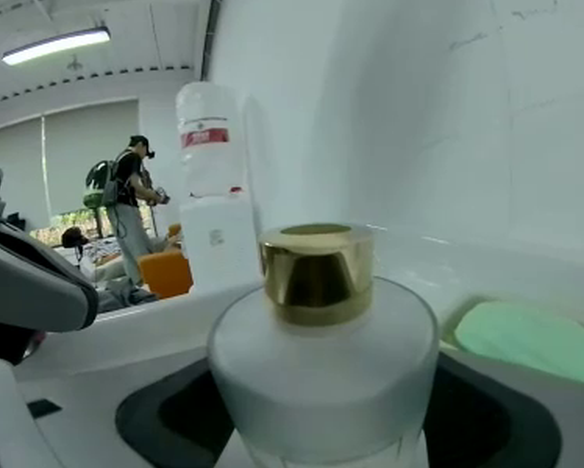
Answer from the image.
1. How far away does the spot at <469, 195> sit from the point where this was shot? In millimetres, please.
186 millimetres
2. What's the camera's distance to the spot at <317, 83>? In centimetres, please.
41.1 centimetres
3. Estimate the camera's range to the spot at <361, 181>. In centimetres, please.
34.1 centimetres
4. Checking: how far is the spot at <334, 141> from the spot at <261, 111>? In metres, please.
0.500 metres
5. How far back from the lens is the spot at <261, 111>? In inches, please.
30.4 inches
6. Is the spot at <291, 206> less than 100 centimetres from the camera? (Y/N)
Y
